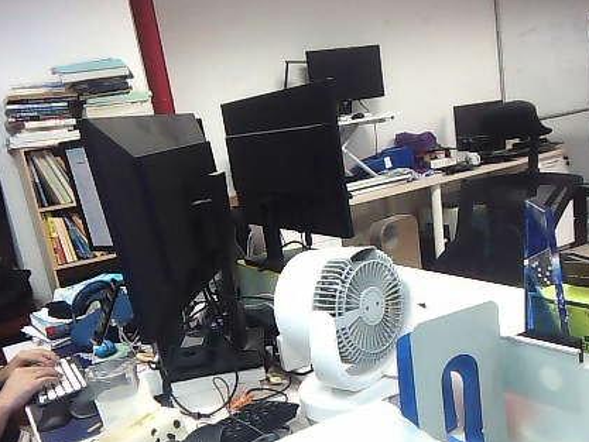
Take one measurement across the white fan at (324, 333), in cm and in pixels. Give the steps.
True size ≈ 22.8 cm
Edge pixels: (278, 339), (407, 323)
Size in the image = sqrt((407 - 278)^2 + (339 - 323)^2) = 130 px
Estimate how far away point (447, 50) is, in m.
4.52
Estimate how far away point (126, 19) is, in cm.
311.7
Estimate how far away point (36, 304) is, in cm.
287.1
